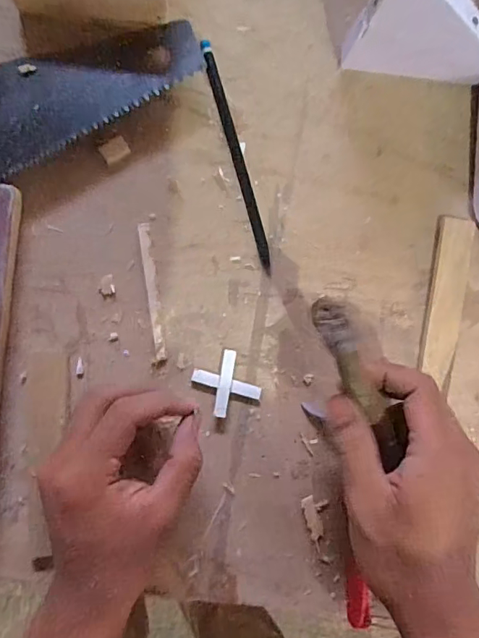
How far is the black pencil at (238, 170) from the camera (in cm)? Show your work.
Opposite edges: (204, 39), (270, 273)
Actual span across the view: about 17.7 cm
Span in pixels = sqrt((270 - 204)^2 + (273 - 39)^2) = 243 px
Focal length: about 480 px
Depth = focal length * actual span / span in pixels = 480 * 17.7 / 243 = 35.0 cm
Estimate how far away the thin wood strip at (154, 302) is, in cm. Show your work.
Opposite edges: (143, 222), (162, 363)
Actual span across the view: about 10.0 cm
Span in pixels = sqrt((162 - 143)^2 + (363 - 222)^2) = 142 px
Depth = focal length * actual span / span in pixels = 480 * 10.0 / 142 = 33.8 cm
